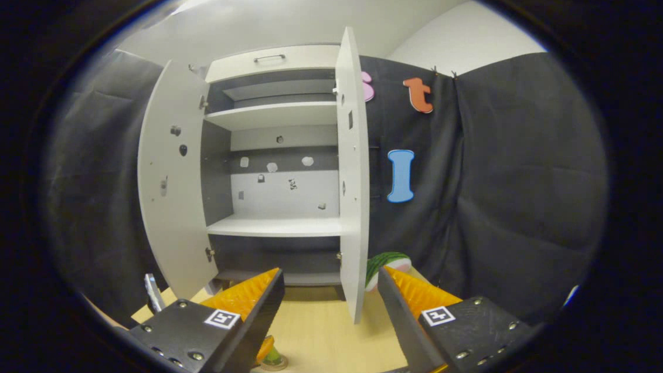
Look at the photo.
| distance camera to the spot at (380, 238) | 98.9 cm |
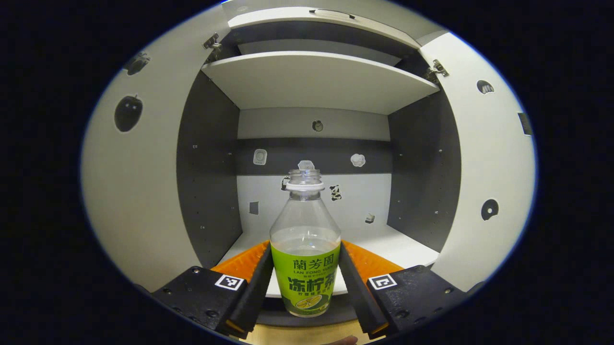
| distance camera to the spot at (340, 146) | 42.3 cm |
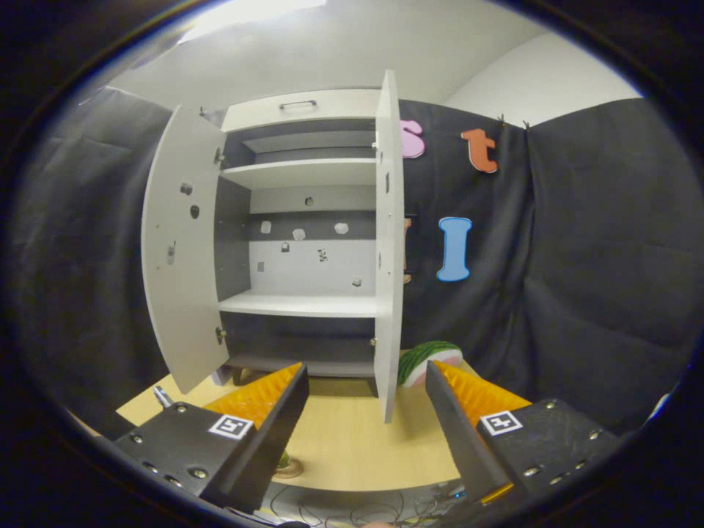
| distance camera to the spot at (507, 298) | 97.7 cm |
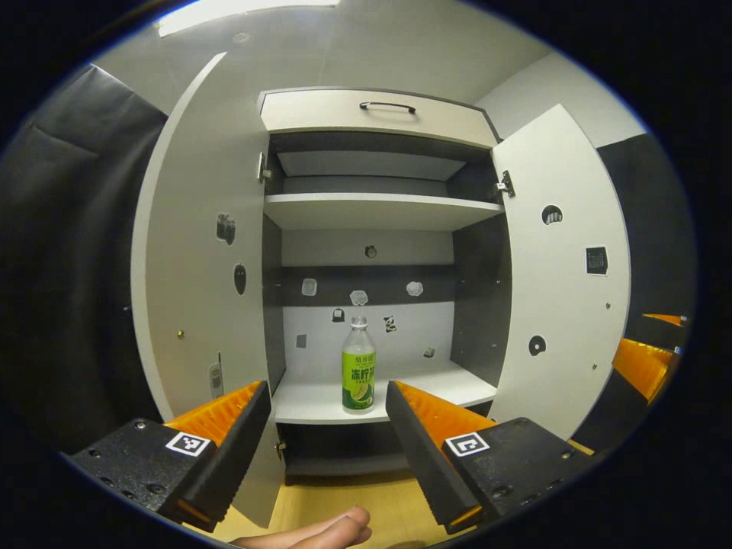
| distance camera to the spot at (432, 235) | 67.1 cm |
